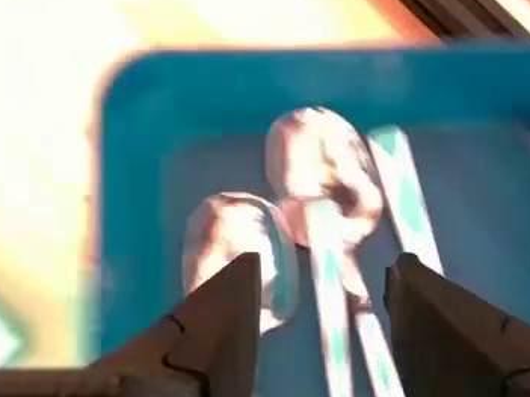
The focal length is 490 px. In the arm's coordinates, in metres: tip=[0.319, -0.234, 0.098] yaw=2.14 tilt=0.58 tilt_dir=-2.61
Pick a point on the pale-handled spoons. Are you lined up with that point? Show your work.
Pale-handled spoons: at (319, 233)
Spot straight below the gripper: (295, 289)
Gap right in the image ≈ 0.010 m
Gap up in the image ≈ 0.025 m
Image right, in the arm's axes = (cos(yaw), sin(yaw)) = (cos(2.14), sin(2.14)) = (-0.539, 0.842)
Image up, in the arm's axes = (-sin(yaw), cos(yaw)) = (-0.842, -0.539)
Move = gap right · image right + gap up · image up = 0.010 · (-0.539, 0.842) + 0.025 · (-0.842, -0.539) = (-0.026, -0.005) m
New position = tip + move = (0.319, -0.234) + (-0.026, -0.005) = (0.293, -0.239) m
Distance to move = √((-0.026)² + (-0.005)²) = 0.026 m
Lined up (within 0.02 m)? 0.026 ≥ 0.02, so no
